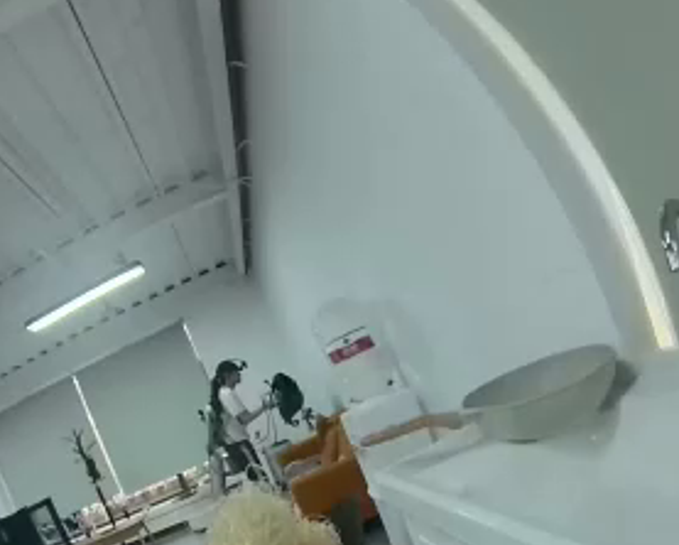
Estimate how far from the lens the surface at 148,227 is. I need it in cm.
276.6 cm

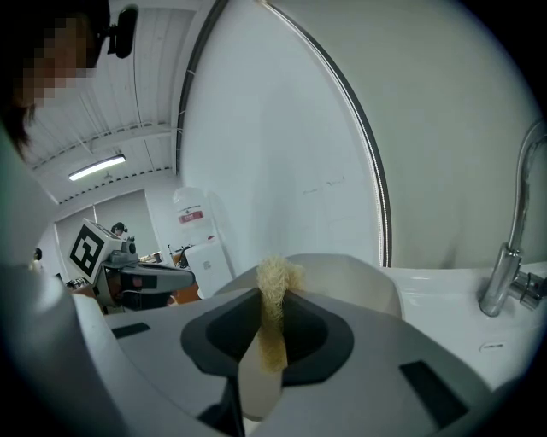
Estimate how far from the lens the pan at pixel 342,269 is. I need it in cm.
24.7 cm

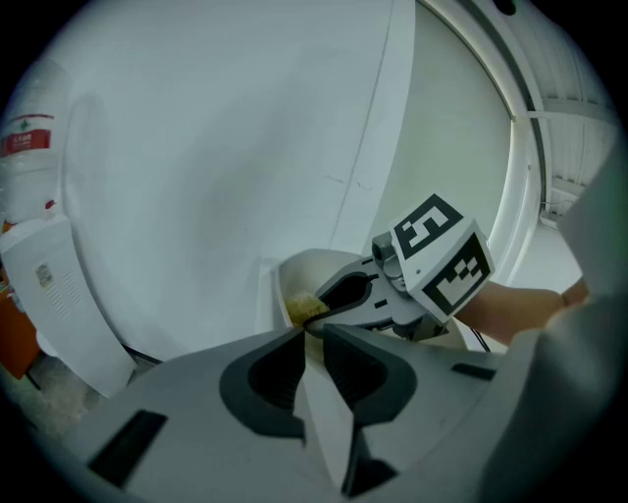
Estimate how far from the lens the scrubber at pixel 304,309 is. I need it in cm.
16.3 cm

